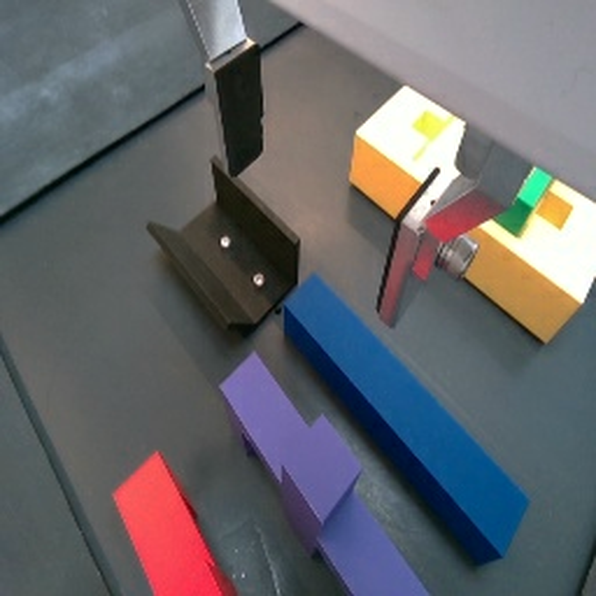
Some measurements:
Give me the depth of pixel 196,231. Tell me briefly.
Close to 378 mm.

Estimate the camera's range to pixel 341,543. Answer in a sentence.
The depth is 200 mm.

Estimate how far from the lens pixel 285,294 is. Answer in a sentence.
It's about 349 mm away.

